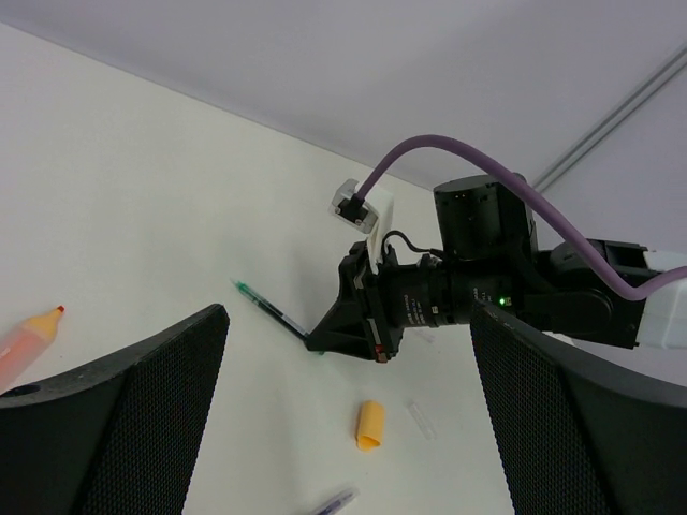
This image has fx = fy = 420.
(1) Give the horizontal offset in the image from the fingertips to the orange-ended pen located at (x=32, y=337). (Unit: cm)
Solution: It's 22.1cm left.
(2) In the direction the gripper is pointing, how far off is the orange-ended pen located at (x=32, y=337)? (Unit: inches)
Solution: 2.5in in the pointing direction.
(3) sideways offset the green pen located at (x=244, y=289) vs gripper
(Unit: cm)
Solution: Looks like 10.7cm left.
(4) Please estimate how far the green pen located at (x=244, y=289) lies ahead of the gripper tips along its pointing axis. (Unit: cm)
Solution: Looks like 17.3cm.
